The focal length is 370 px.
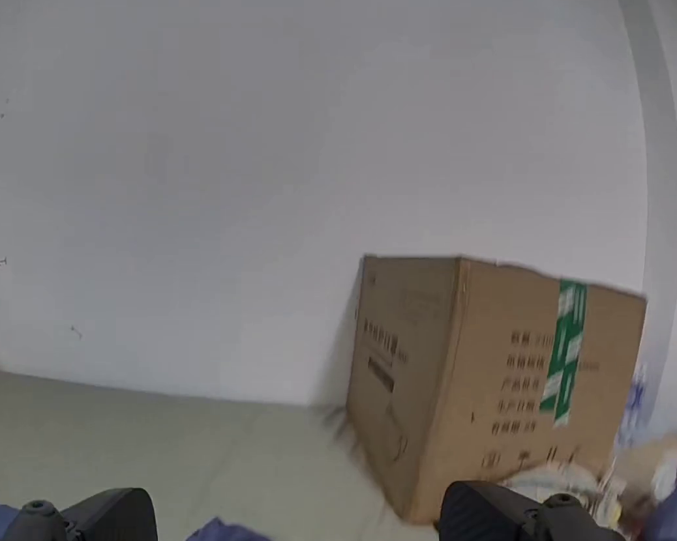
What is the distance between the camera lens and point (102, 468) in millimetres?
573

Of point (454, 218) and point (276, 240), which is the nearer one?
point (276, 240)

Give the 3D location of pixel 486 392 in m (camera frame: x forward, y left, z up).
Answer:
(0.587, -0.261, -0.203)

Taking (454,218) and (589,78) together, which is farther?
(589,78)

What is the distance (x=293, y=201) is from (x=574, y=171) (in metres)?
1.151

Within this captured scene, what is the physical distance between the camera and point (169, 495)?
0.546 meters

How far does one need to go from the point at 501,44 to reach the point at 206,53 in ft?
3.611

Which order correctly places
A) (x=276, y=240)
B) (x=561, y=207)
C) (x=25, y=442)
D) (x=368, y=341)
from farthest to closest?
1. (x=561, y=207)
2. (x=276, y=240)
3. (x=368, y=341)
4. (x=25, y=442)

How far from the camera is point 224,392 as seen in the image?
110.1cm

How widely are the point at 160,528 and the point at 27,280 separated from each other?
3.274 feet

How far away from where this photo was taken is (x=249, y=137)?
108.9 cm

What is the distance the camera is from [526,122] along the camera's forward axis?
1.266m

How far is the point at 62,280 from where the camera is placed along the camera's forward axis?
98.5 cm

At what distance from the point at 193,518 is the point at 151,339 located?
682 mm

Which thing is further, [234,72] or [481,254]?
[481,254]

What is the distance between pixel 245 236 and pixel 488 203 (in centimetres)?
83.3

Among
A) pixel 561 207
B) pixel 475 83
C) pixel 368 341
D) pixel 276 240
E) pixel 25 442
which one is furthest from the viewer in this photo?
pixel 561 207

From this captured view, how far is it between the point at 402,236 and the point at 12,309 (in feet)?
4.486

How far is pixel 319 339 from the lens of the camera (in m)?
1.157

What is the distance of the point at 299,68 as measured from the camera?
3.632 ft

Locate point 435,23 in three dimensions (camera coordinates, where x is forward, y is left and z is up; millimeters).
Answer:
(1184, -375, 930)

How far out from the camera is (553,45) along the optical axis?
50.67 inches

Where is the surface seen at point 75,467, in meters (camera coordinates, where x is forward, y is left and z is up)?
(0.546, 0.531, -0.385)
